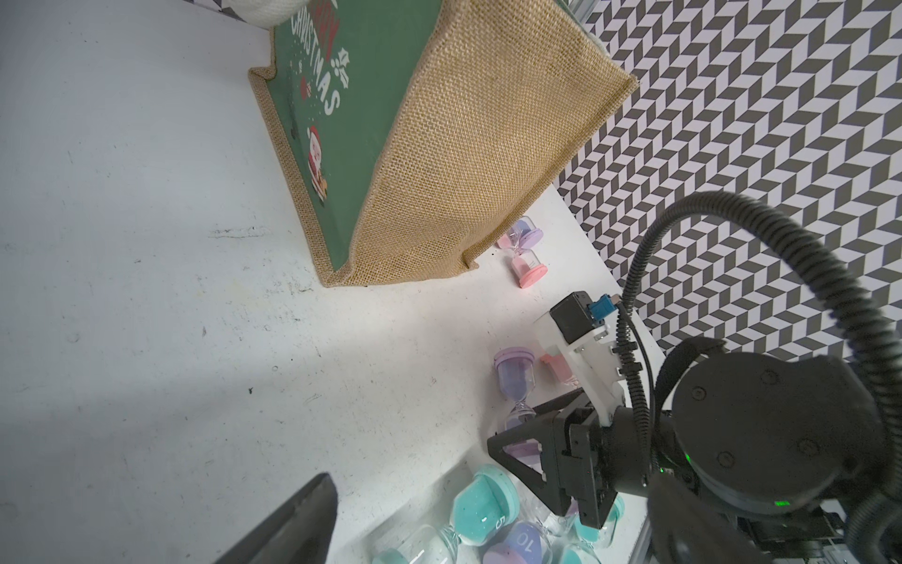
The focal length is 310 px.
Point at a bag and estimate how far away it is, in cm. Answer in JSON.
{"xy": [430, 106], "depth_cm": 17.3}
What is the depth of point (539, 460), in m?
0.250
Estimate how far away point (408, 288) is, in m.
0.314
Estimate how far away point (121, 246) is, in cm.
19.8
